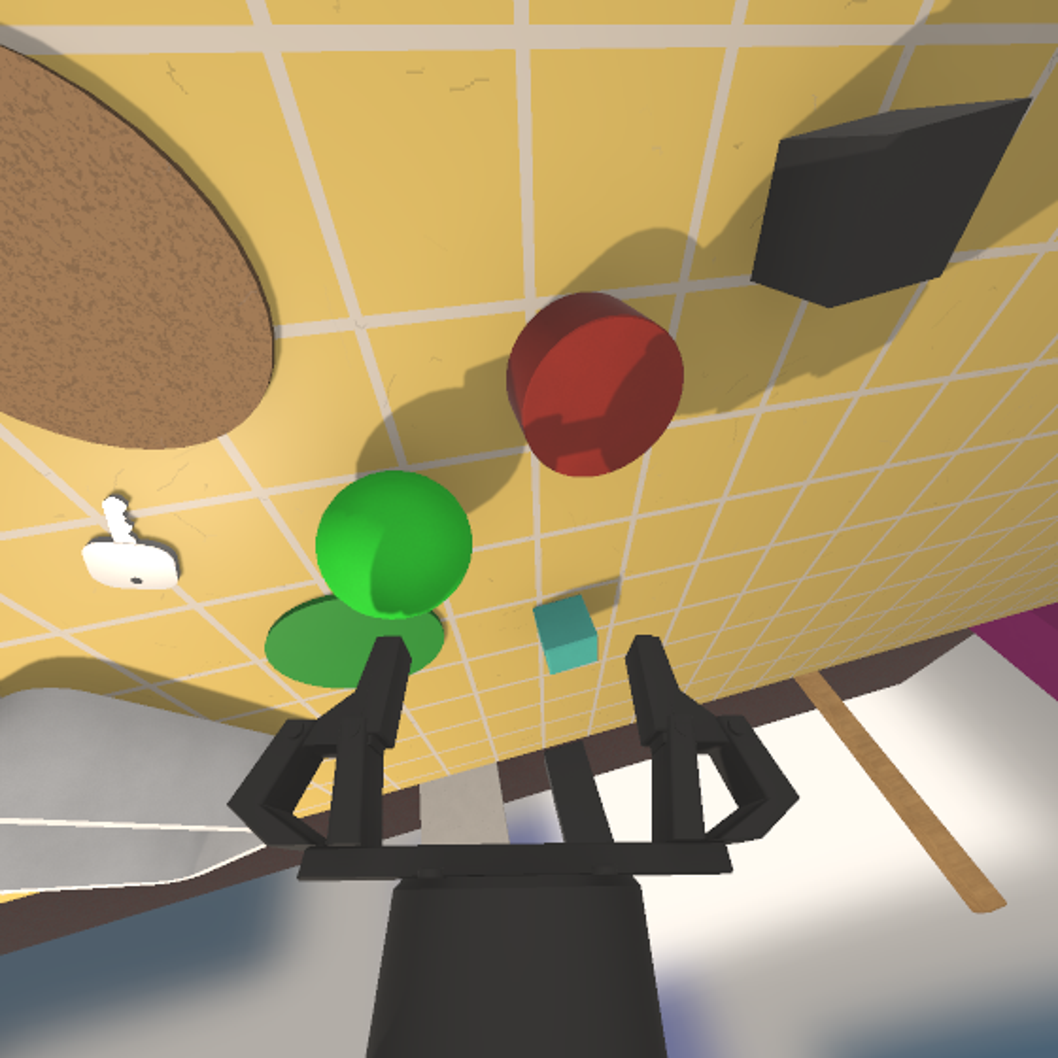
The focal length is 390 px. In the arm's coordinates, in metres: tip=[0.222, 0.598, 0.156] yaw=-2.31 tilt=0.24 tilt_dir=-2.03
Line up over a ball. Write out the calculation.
Ball: at (393, 545)
Spot straight below the gripper: (483, 504)
Gap right in the image ≈ -0.035 m
Gap up in the image ≈ 0.031 m (measured in the arm's xy plane; from this camera angle, the point appears below the landing spot)
Image right, in the arm's axes = (cos(yaw), sin(yaw)) = (cos(-2.31), sin(-2.31)) = (-0.674, -0.739)
Image up, in the arm's axes = (-sin(yaw), cos(yaw)) = (0.739, -0.674)
Move = gap right × image right + gap up × image up = -0.035 × (-0.674, -0.739) + 0.031 × (0.739, -0.674) = (0.046, 0.005) m
New position = tip + move = (0.222, 0.598) + (0.046, 0.005) = (0.268, 0.603) m
Distance to move = √(0.046² + 0.005²) = 0.046 m
Lined up before moving (within 0.02 m)? 0.046 ≥ 0.02, so no
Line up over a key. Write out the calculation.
Key: at (129, 554)
Spot straight below the gripper: (483, 504)
Gap right in the image ≈ -0.142 m
Gap up in the image ≈ 0.003 m
Image right, in the arm's axes = (cos(yaw), sin(yaw)) = (cos(-2.31), sin(-2.31)) = (-0.674, -0.739)
Image up, in the arm's axes = (-sin(yaw), cos(yaw)) = (0.739, -0.674)
Move = gap right × image right + gap up × image up = -0.142 × (-0.674, -0.739) + 0.003 × (0.739, -0.674) = (0.098, 0.103) m
New position = tip + move = (0.222, 0.598) + (0.098, 0.103) = (0.320, 0.701) m
Distance to move = √(0.098² + 0.103²) = 0.142 m
Lined up before moving (within 0.02 m)? 0.142 ≥ 0.02, so no
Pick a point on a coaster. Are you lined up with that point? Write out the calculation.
Coaster: at (342, 641)
Spot straight below the gripper: (483, 504)
Gap right in the image ≈ -0.087 m
Gap up in the image ≈ -0.082 m
Image right, in the arm's axes = (cos(yaw), sin(yaw)) = (cos(-2.31), sin(-2.31)) = (-0.674, -0.739)
Image up, in the arm's axes = (-sin(yaw), cos(yaw)) = (0.739, -0.674)
Move = gap right × image right + gap up × image up = -0.087 × (-0.674, -0.739) + (-0.082) × (0.739, -0.674) = (-0.002, 0.120) m
New position = tip + move = (0.222, 0.598) + (-0.002, 0.120) = (0.220, 0.718) m
Distance to move = √((-0.002)² + 0.120²) = 0.120 m
Lined up (within 0.02 m)? 0.120 ≥ 0.02, so no
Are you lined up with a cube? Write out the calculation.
Cube: at (567, 633)
Spot straight below the gripper: (483, 504)
Gap right in the image ≈ 0.042 m
Gap up in the image ≈ -0.089 m
Image right, in the arm's axes = (cos(yaw), sin(yaw)) = (cos(-2.31), sin(-2.31)) = (-0.674, -0.739)
Image up, in the arm's axes = (-sin(yaw), cos(yaw)) = (0.739, -0.674)
Move = gap right × image right + gap up × image up = 0.042 × (-0.674, -0.739) + (-0.089) × (0.739, -0.674) = (-0.094, 0.029) m
New position = tip + move = (0.222, 0.598) + (-0.094, 0.029) = (0.128, 0.627) m
Distance to move = √((-0.094)² + 0.029²) = 0.098 m
Lined up (within 0.02 m)? 0.098 ≥ 0.02, so no
